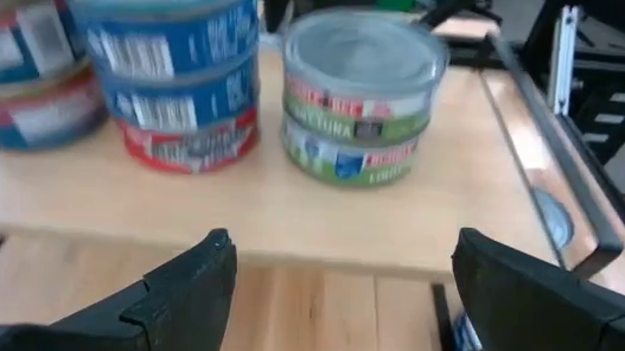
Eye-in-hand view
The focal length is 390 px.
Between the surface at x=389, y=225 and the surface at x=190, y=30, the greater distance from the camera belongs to the surface at x=389, y=225.
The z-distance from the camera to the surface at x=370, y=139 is 20 cm.
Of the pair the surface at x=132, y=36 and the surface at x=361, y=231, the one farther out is the surface at x=361, y=231.
